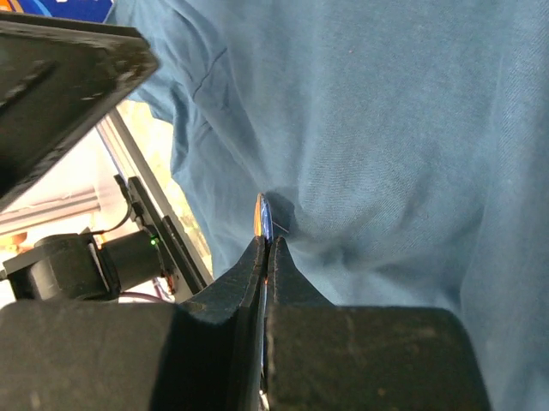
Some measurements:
how far is the point at (x=51, y=271) from the point at (x=350, y=246) in real life
Measure in inches. Round it. Answer in a sentence.
Between the point at (x=350, y=246) and the point at (x=51, y=271), the distance is 12in.
how far is the point at (x=174, y=273) from the point at (x=284, y=389) in real life
Measure in inches. Round it. Answer in a sentence.
Between the point at (x=284, y=389) and the point at (x=174, y=273), the distance is 16in.
how far is the point at (x=94, y=267) from the point at (x=283, y=74) in real life
Measure in inches. Round it. Answer in a sentence.
Between the point at (x=283, y=74) and the point at (x=94, y=267), the distance is 12in.
Is the point at (x=350, y=246) at a shallower depth than the point at (x=284, y=389)? (Y/N)
N
How far does the point at (x=94, y=267) lie from the point of view of this shot, in inches? Round it. Answer in a sentence.
The camera's distance to the point at (x=94, y=267) comes out to 14in.
Find the distance between the point at (x=51, y=271) and the camera. Measure in inches. Round it. Answer in a sentence.
The point at (x=51, y=271) is at a depth of 13in.
Camera distance of the point at (x=283, y=74), in inches? Round it. Answer in a sentence.
The estimated depth of the point at (x=283, y=74) from the camera is 7in.
